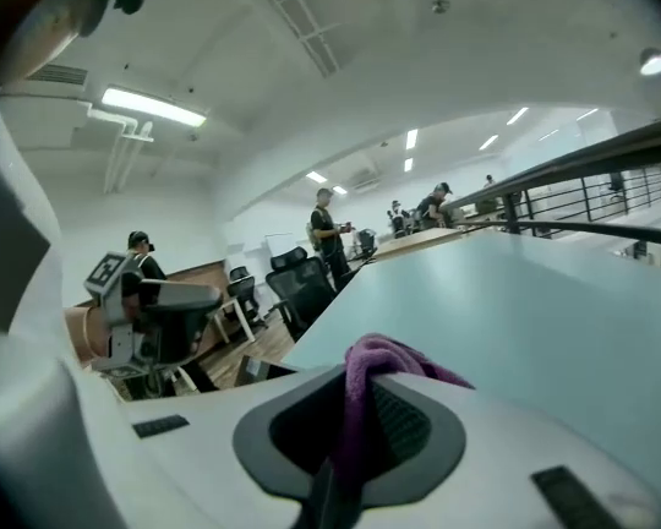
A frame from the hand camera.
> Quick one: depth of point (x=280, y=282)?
1.53 m
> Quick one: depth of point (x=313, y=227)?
2.41 m
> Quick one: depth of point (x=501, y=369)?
0.14 m
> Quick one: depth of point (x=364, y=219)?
6.19 m
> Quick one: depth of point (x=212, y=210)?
3.25 m
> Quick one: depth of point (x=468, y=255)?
0.60 m
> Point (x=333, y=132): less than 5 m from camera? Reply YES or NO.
YES
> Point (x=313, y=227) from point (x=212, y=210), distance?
2.31 m
